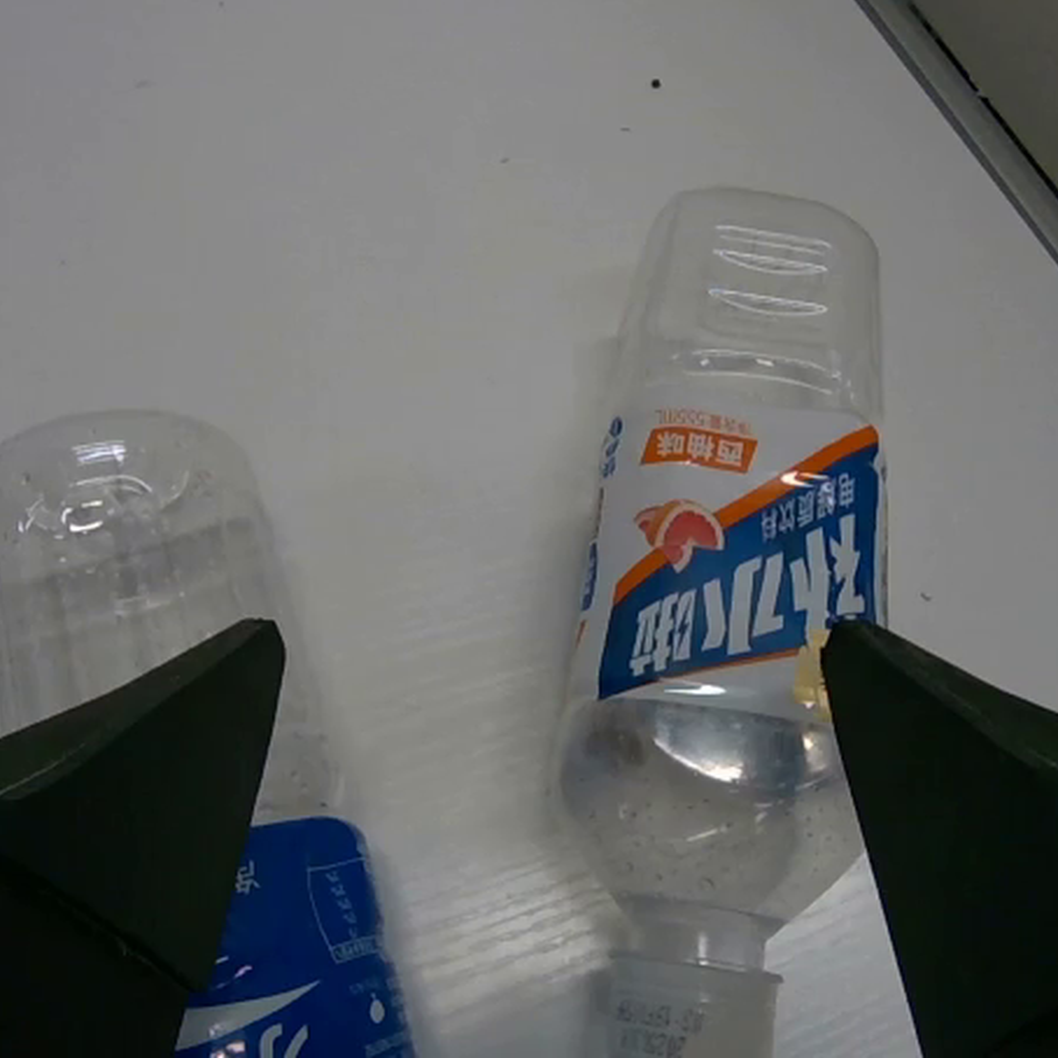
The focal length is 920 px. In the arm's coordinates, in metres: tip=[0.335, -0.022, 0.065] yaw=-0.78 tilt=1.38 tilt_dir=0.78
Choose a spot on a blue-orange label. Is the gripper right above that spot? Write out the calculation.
Blue-orange label: pixel (728, 616)
Spot straight below the gripper: (550, 709)
Offset right in the image ~ 0.033 m
Offset up in the image ~ 0.013 m
Image right, in the arm's axes = (cos(yaw), sin(yaw)) = (cos(-0.78), sin(-0.78)) = (0.711, -0.703)
Image up, in the arm's axes = (-sin(yaw), cos(yaw)) = (0.703, 0.711)
Move = offset right * image right + offset up * image up = 0.033 * (0.711, -0.703) + 0.013 * (0.703, 0.711) = (0.033, -0.014) m
Goal = tip + move = (0.335, -0.022) + (0.033, -0.014) = (0.368, -0.036) m
Distance to move = sqrt(0.033**2 + (-0.014)**2) = 0.036 m
Lined up (within 0.02 m)? 0.036 >= 0.02, so no
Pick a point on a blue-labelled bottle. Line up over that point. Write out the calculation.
Blue-labelled bottle: pixel (122, 569)
Spot straight below the gripper: (550, 709)
Offset right in the image ~ -0.111 m
Offset up in the image ~ 0.051 m
Image right, in the arm's axes = (cos(yaw), sin(yaw)) = (cos(-0.78), sin(-0.78)) = (0.711, -0.703)
Image up, in the arm's axes = (-sin(yaw), cos(yaw)) = (0.703, 0.711)
Move = offset right * image right + offset up * image up = -0.111 * (0.711, -0.703) + 0.051 * (0.703, 0.711) = (-0.043, 0.114) m
Goal = tip + move = (0.335, -0.022) + (-0.043, 0.114) = (0.292, 0.092) m
Distance to move = sqrt((-0.043)**2 + 0.114**2) = 0.122 m
Already lined up (within 0.02 m)? 0.122 >= 0.02, so no
